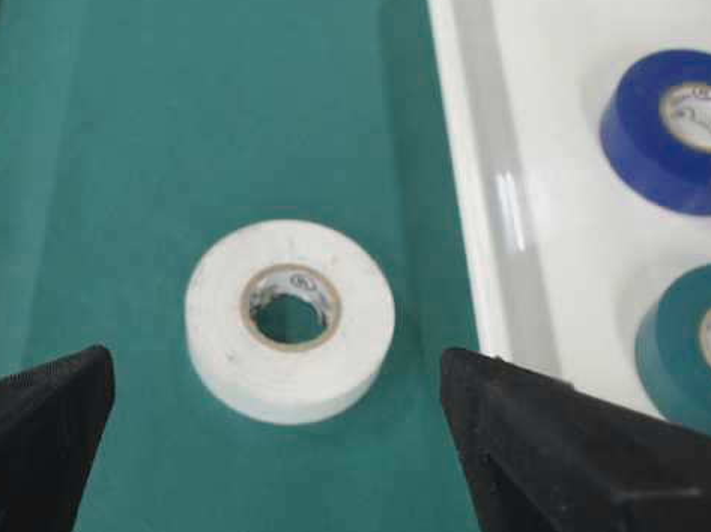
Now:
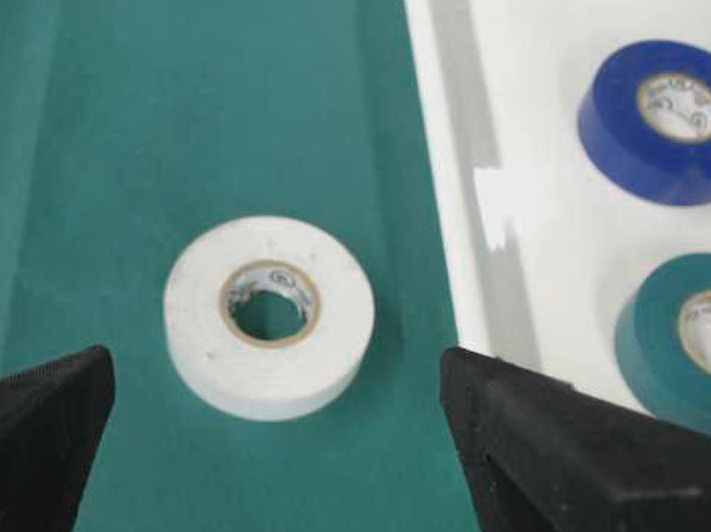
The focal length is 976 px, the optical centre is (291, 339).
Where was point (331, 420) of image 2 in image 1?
[350, 424]
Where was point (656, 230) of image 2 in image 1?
[678, 240]
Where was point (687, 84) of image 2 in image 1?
[710, 94]
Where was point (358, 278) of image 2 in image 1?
[379, 284]
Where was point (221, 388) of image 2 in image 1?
[241, 391]
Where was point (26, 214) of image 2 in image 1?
[48, 214]
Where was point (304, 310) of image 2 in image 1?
[324, 314]
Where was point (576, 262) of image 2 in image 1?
[597, 271]
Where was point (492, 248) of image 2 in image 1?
[514, 258]
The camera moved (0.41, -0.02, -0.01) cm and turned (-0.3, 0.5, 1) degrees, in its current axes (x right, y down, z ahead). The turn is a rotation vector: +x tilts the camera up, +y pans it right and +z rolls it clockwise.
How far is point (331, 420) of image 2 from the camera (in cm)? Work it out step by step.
In image 1: (350, 424)
Lens distortion: small
With the camera's turn undone = (350, 424) rotated by (0.3, -0.5, -1) degrees = (343, 418)
Parallax in x = 343 − 331 = 12 px
Pixels from centre = 343 − 291 = 52 px
Depth = (focal length × move right − pixels from centre × move ahead) / parallax = (976 × 0.41 − 52 × (-0.01)) / 12 = (400.16 − (-0.52)) / 12 = 400.68 / 12 = 33.4 cm
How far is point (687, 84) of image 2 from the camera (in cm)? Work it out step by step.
In image 1: (710, 94)
Lens distortion: small
With the camera's turn undone = (710, 94) rotated by (0.3, -0.5, -1) degrees = (696, 82)
Parallax in x = 696 − 687 = 9 px, too small to triangulate
Depth by eye ≈ 40.4 cm
